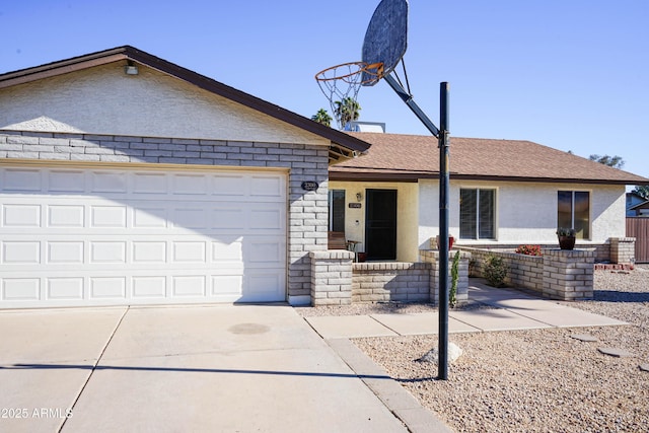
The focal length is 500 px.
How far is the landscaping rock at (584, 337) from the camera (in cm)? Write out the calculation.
Edges: (570, 337), (597, 339)
True size ≈ 38.1 cm
Size in pixels = √((597 - 570)² + (339 - 337)²) = 27 px
Depth = focal length × true size / size in pixels = 500 × 38.1 / 27 = 705.6 cm
